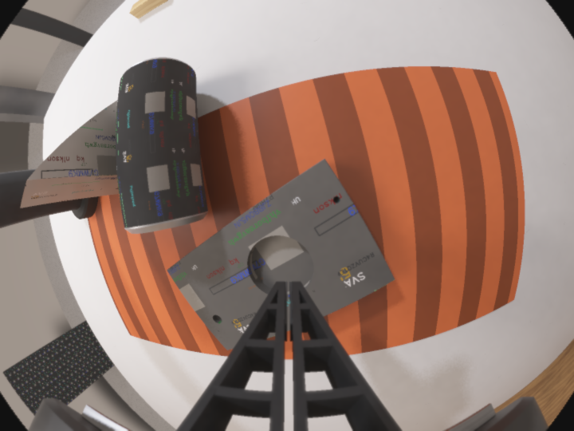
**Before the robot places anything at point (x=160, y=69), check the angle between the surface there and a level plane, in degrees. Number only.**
47

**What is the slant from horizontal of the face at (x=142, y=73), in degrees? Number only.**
24

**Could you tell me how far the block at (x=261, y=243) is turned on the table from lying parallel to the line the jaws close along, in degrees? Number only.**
33

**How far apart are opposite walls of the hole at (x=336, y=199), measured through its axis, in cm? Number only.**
0.4

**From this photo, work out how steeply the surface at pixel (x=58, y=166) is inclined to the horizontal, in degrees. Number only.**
90

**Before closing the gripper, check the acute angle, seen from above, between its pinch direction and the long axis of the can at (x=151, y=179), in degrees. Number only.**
82

